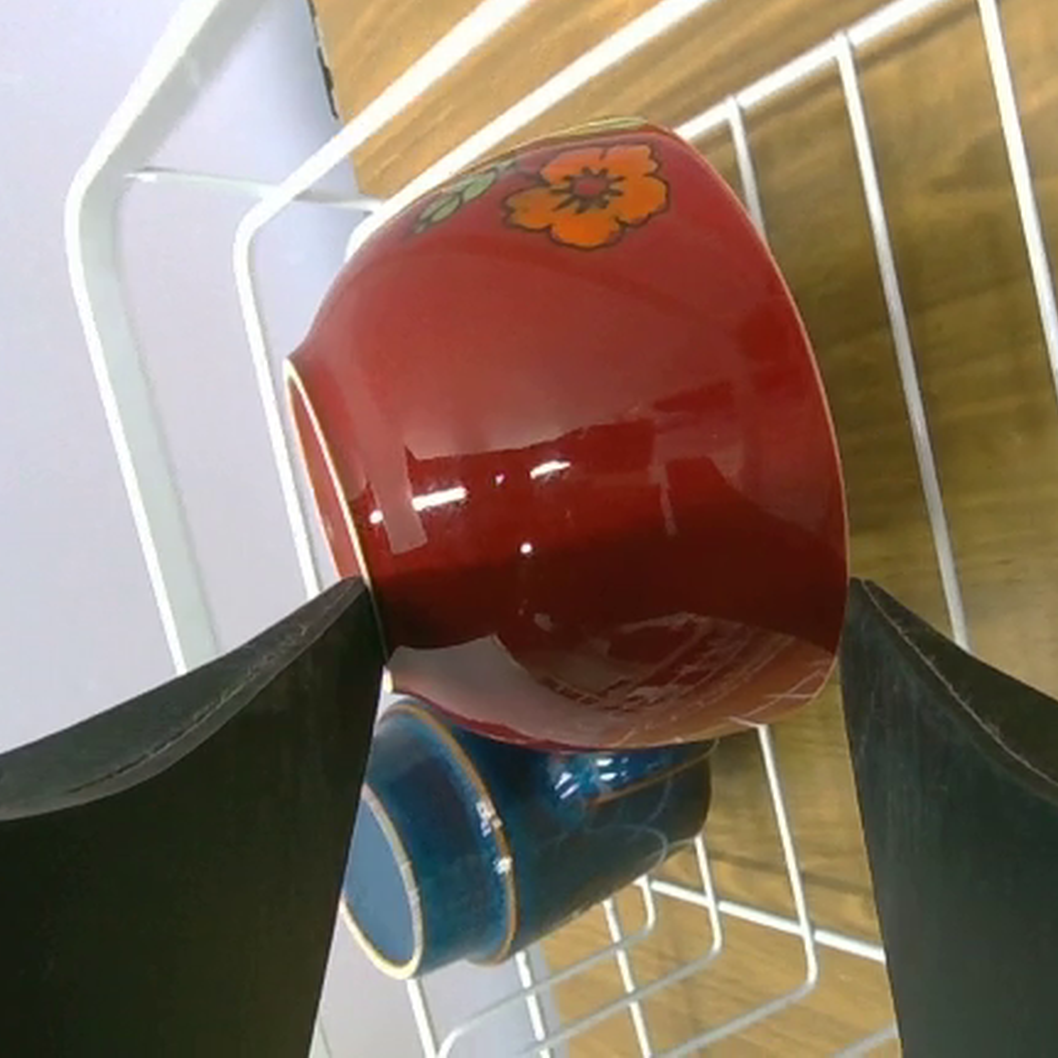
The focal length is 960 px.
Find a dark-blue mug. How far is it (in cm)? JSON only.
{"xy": [487, 843], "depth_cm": 20.5}
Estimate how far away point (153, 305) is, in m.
0.354
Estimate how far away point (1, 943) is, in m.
0.061
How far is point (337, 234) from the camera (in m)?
0.398
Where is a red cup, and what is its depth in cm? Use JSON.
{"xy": [558, 401], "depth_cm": 12.7}
